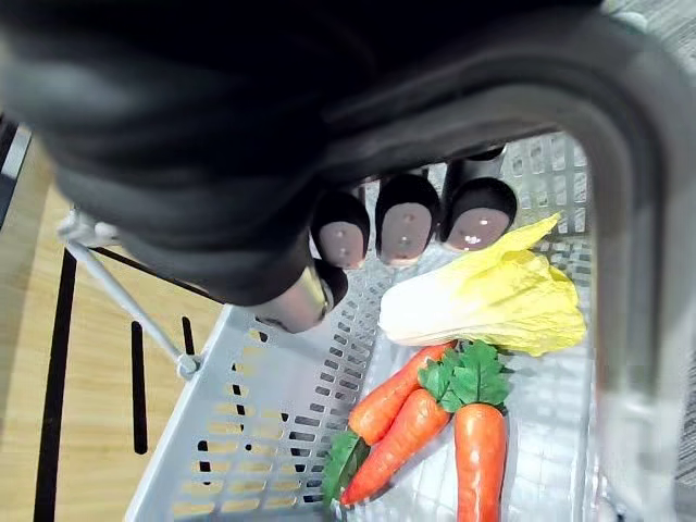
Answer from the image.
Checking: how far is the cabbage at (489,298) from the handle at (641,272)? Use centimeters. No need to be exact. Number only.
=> 21
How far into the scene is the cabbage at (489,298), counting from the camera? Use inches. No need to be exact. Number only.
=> 10
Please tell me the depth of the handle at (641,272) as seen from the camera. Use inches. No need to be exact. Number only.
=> 2
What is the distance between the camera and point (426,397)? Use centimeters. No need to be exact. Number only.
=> 27
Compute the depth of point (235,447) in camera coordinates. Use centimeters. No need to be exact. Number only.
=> 24
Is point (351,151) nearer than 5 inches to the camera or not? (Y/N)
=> Y
